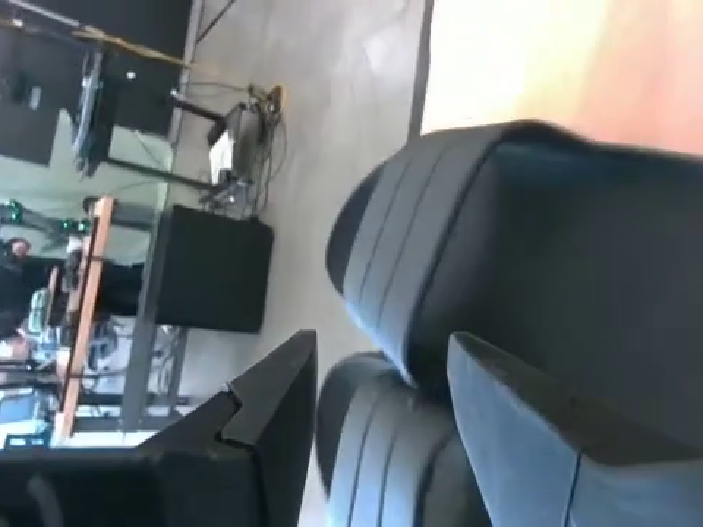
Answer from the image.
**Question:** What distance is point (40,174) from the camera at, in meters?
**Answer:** About 2.84 m.

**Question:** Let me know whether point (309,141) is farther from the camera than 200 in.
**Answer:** No.

